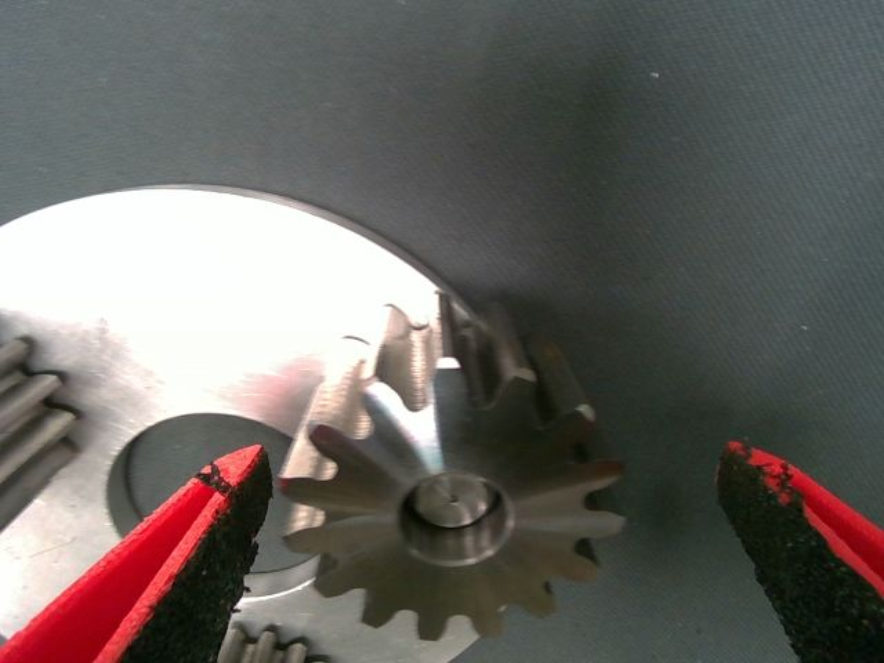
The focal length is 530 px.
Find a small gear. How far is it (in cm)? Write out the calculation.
Pixel: (452, 514)
Edge pixels: (364, 621), (552, 346)
Apparent span = √((552 − 364)² + (621 − 346)²) = 333 px
True span ≈ 5.5 cm
Distance from the camera = focal length × true span / apparent span = 530 × 5.5 / 333 = 8.8 cm
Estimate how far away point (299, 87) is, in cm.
9.1
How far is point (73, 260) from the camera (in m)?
0.094
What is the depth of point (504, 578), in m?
0.083
